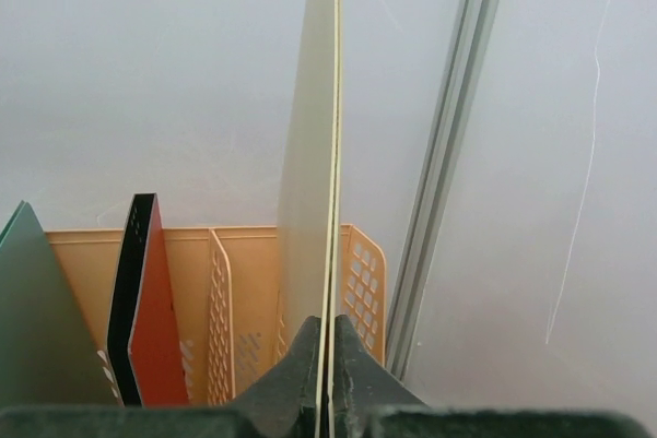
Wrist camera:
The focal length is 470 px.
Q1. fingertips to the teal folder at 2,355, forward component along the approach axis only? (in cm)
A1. 5 cm

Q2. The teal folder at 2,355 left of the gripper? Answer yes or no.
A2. yes

